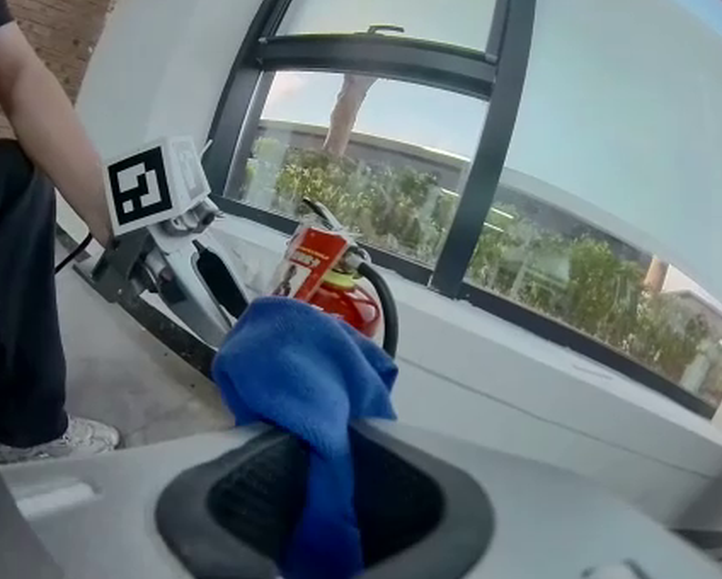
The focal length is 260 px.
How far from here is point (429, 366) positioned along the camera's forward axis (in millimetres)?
444

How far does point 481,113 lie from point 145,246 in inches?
35.14

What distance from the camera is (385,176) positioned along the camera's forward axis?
2.521 ft

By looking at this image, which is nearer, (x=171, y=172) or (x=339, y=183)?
(x=171, y=172)

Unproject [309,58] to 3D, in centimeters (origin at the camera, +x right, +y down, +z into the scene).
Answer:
(-16.1, -80.4, 69.8)

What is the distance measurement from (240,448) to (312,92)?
1.065 meters

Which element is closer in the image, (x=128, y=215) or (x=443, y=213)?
(x=128, y=215)

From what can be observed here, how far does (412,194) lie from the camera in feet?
2.473

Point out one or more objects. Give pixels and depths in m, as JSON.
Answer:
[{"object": "cloth", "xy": [298, 366], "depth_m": 0.093}, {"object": "cylinder", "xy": [326, 269], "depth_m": 0.235}]

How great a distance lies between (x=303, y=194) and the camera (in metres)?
0.849

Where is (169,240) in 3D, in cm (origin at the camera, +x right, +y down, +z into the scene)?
(-16.1, -4.2, 17.9)

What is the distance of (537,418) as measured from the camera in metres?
0.402

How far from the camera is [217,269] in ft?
0.828

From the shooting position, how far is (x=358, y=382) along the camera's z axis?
0.338 ft

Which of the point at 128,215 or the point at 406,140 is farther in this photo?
the point at 406,140

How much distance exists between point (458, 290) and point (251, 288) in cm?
50.4

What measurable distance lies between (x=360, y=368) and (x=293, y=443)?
3.9cm

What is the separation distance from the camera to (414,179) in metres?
0.746
